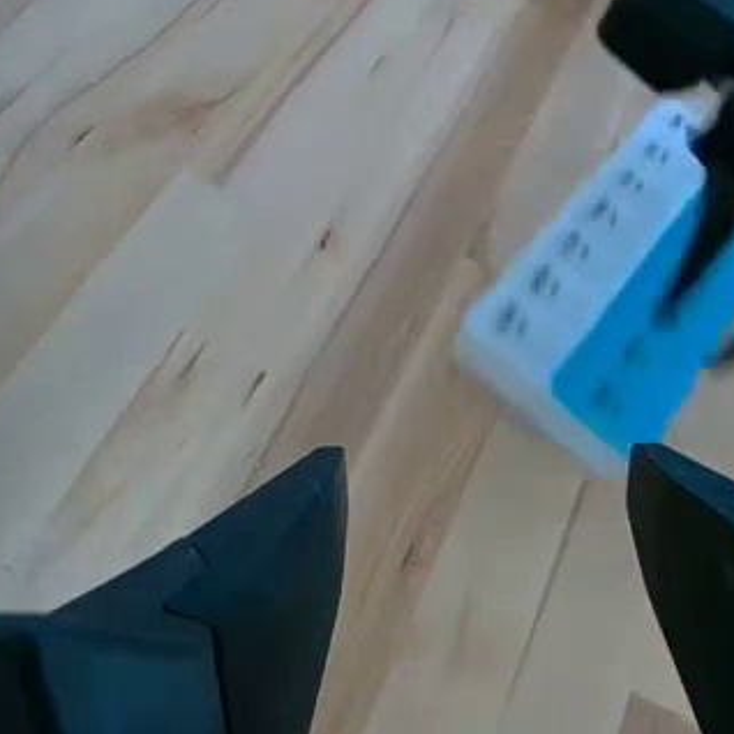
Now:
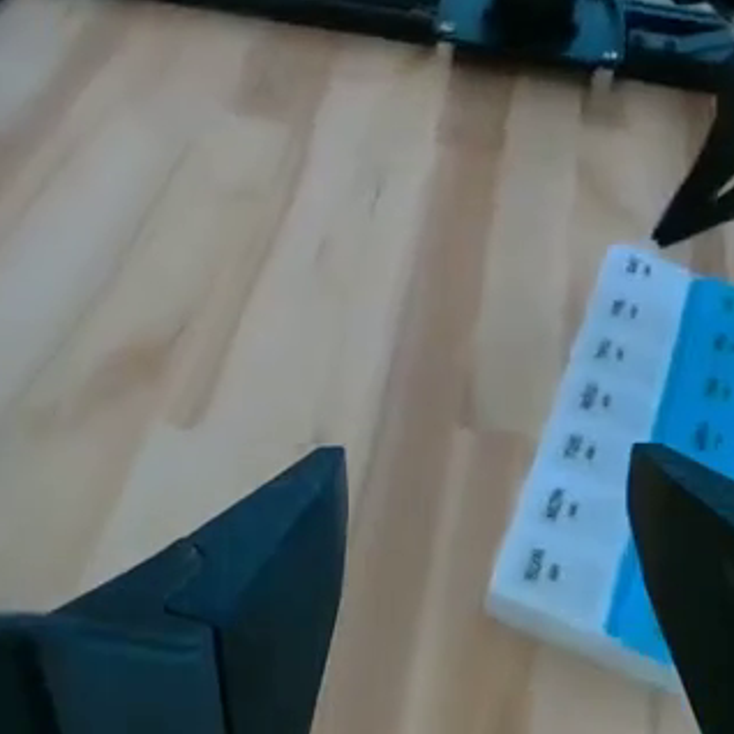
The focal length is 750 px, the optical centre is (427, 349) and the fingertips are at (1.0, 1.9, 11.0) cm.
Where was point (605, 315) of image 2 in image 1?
[612, 182]
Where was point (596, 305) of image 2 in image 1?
[606, 171]
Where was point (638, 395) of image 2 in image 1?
[615, 257]
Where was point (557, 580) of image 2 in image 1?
[523, 336]
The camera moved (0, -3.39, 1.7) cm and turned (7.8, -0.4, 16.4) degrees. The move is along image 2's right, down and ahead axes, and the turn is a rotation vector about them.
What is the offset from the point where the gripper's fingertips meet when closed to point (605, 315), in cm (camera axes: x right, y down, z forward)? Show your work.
Same point in image 1: (612, 182)
Lens distortion: small
Without the rotation = (612, 182) rotated by (-7.8, 0.4, -16.4) degrees = (574, 240)
Disparity in y = 240 - 315 = -75 px
Pixels from centre = 240 - 349 = -109 px
Depth = (focal length × move down - pixels from centre × move ahead) / disparity = (750 × (-3.39) - (-109) × 1.7) / (-75) = (-2542.5 - (-185.3)) / (-75) = -2357.2 / (-75) = 31.4 cm
Right of the camera = (x - centre x) × depth / focal length = (605 - 427) × 31.4 / 750 = 7.5 cm
Down from the camera = (y - centre y) × depth / focal length = (315 - 349) × 31.4 / 750 = -1.4 cm
From the fingertips = (right, down, depth) - fingertips = (7.5, -1.4, 31.4) - (1.0, 1.9, 11.0) = (6.5, -3.3, 20.4) cm
Would the fingertips close on that exact spot? no
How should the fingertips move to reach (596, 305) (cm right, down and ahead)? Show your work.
Same point in image 1: (606, 171)
Lens distortion: small
Without the rotation = (606, 171) rotated by (-7.8, 0.4, -16.4) degrees = (565, 232)
Disparity in y = 232 - 305 = -73 px
Pixels from centre = 232 - 349 = -117 px
Depth = (focal length × move down - pixels from centre × move ahead) / disparity = (750 × (-3.39) - (-117) × 1.7) / (-73) = (-2542.5 - (-198.9)) / (-73) = -2343.6 / (-73) = 32.1 cm
Right of the camera = (x - centre x) × depth / focal length = (596 - 427) × 32.1 / 750 = 7.2 cm
Down from the camera = (y - centre y) × depth / focal length = (305 - 349) × 32.1 / 750 = -1.9 cm
From the fingertips = (right, down, depth) - fingertips = (7.2, -1.9, 32.1) - (1.0, 1.9, 11.0) = (6.2, -3.8, 21.1) cm
Would the fingertips close on that exact spot? no
